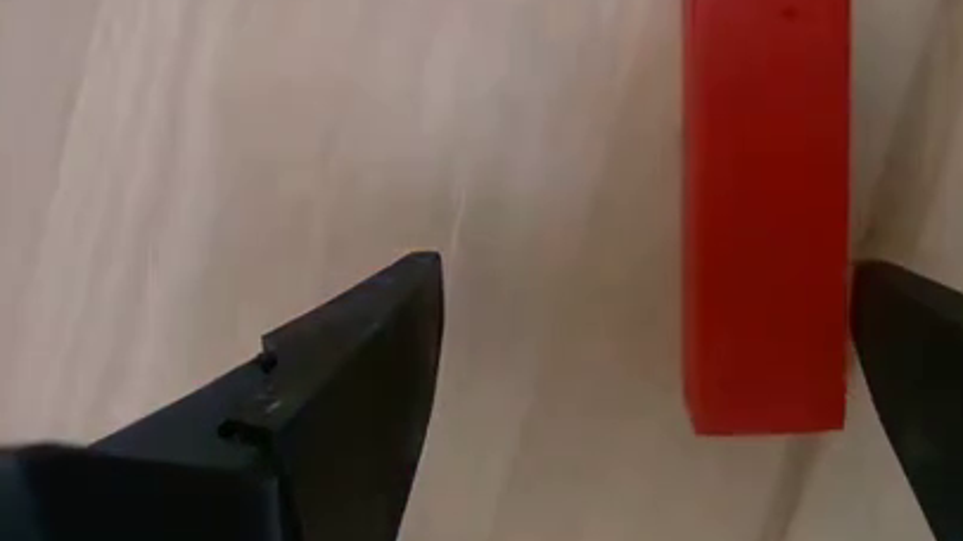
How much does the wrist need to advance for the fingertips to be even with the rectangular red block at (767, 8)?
About 0.9 in.
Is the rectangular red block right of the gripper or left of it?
Right.
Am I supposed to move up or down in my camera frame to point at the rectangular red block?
Up.
